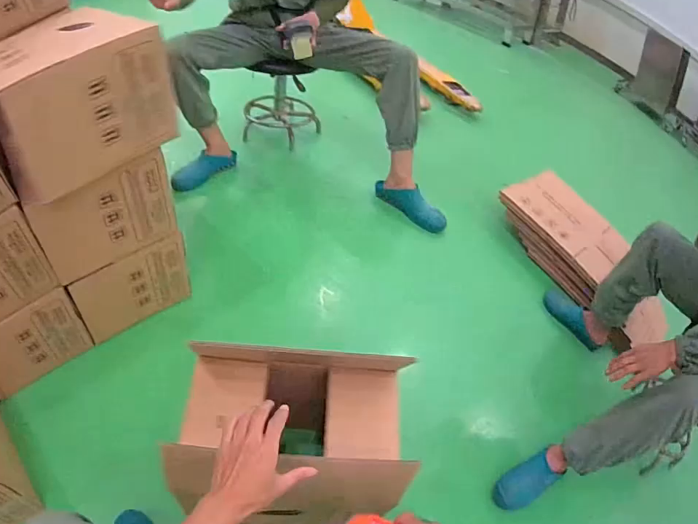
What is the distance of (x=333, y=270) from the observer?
4.811 ft

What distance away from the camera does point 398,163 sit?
5.390 ft

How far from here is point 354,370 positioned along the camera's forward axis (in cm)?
77.8

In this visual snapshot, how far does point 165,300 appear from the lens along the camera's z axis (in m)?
1.155

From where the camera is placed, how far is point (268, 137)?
190.0 centimetres

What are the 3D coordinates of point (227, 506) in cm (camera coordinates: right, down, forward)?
(-12.3, 26.7, 42.6)

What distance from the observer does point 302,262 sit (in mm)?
1468

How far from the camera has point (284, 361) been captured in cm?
76.4

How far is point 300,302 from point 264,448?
2.799 ft

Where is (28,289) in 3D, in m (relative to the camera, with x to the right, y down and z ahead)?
(-0.685, 0.040, 0.789)

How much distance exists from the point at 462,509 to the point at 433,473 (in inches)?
4.66

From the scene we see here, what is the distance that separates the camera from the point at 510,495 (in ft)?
3.141

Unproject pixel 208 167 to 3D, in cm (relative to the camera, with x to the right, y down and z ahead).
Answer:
(-51.5, -36.8, 161.7)

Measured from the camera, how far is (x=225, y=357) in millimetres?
750

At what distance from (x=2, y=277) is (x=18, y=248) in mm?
78
